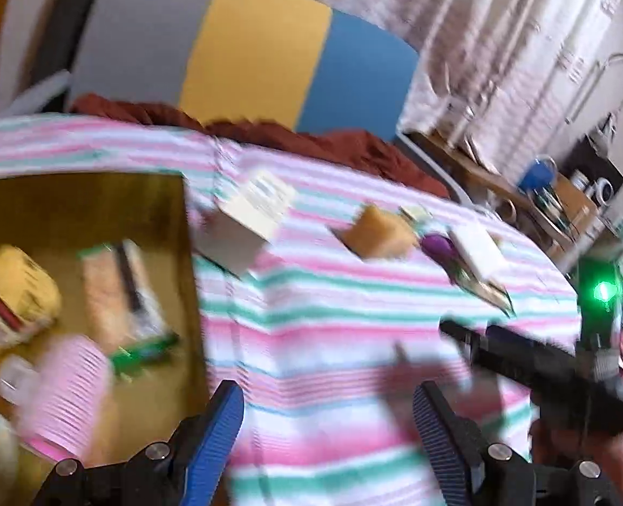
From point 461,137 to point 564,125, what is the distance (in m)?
1.099

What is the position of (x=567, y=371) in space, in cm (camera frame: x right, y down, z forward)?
(14.6, 6.3, 13.8)

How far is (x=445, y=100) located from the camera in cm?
126.7

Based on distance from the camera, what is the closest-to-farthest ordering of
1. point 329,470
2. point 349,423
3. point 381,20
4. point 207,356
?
point 207,356
point 329,470
point 349,423
point 381,20

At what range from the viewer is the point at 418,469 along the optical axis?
185 millimetres

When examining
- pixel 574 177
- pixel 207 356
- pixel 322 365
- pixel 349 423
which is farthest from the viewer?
pixel 574 177

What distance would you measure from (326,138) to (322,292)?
520 millimetres

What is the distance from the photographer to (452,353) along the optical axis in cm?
29.5

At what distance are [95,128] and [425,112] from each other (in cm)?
127.4

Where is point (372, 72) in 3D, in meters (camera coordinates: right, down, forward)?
(0.196, -0.624, 1.000)

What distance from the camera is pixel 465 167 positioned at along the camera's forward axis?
3.554ft

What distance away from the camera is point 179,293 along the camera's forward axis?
0.237 m

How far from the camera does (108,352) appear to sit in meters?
0.164

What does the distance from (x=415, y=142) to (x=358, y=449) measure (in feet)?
4.309

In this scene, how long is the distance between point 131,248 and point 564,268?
2.654 meters

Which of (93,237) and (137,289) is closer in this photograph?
(137,289)

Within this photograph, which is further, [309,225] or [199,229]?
[309,225]

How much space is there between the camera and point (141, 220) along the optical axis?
28.7cm

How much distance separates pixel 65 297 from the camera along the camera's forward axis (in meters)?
0.196

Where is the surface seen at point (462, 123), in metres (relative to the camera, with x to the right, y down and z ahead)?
(0.640, -0.578, 1.255)

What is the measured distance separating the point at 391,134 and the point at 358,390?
1093 millimetres

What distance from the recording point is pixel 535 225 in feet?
5.690

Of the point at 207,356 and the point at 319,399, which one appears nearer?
the point at 207,356
